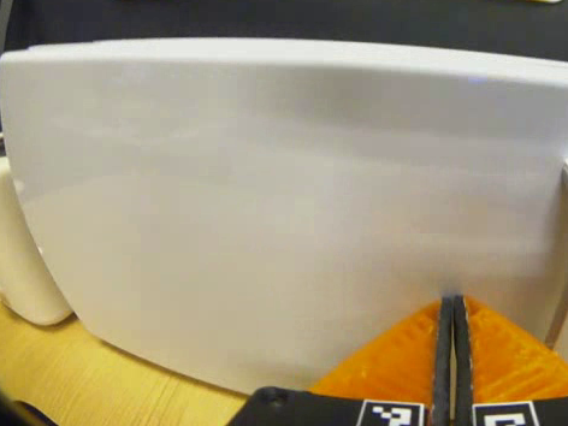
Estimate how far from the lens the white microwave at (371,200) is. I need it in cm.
12.3 centimeters.
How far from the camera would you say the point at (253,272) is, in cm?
15.6 centimeters.
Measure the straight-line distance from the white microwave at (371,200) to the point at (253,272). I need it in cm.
6.2 centimeters.
